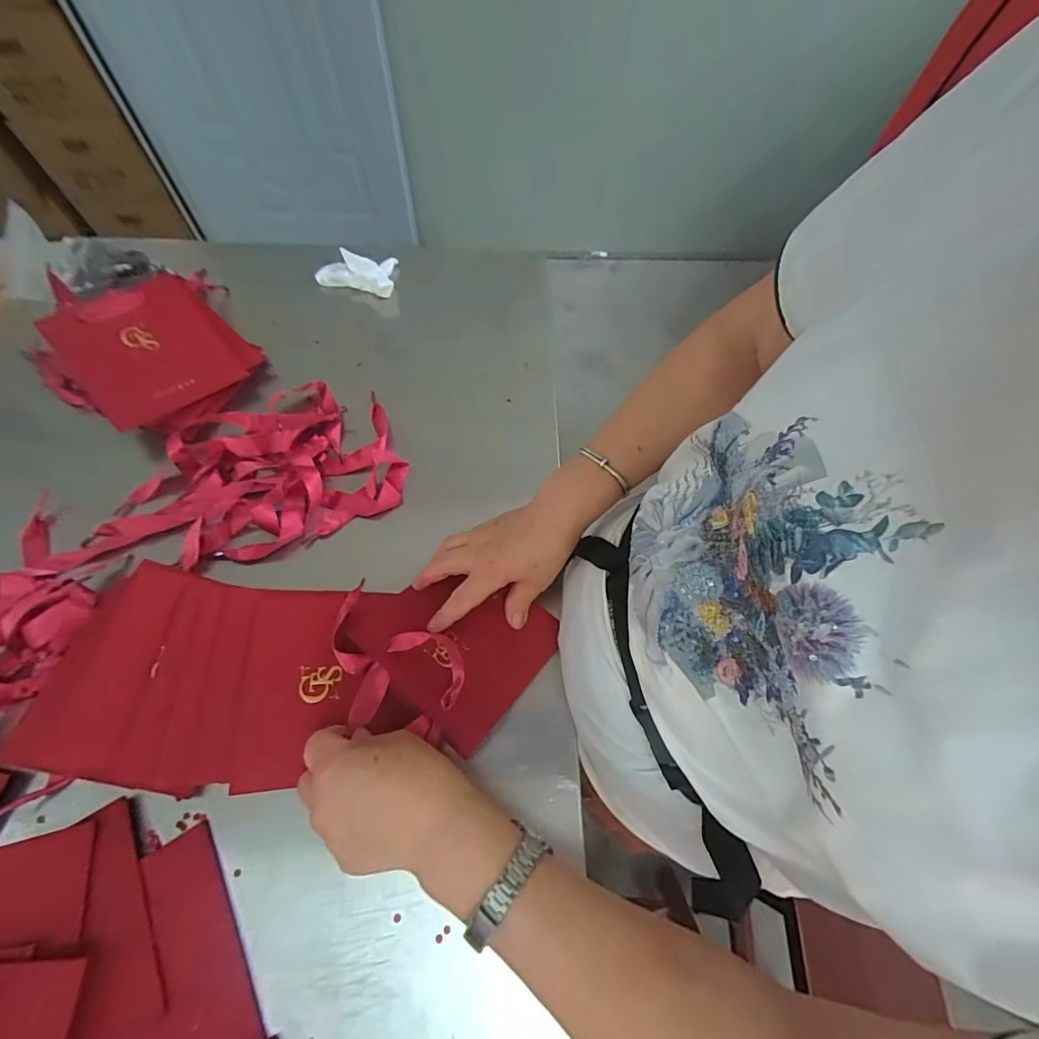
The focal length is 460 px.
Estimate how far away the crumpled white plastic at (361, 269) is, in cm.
63.6
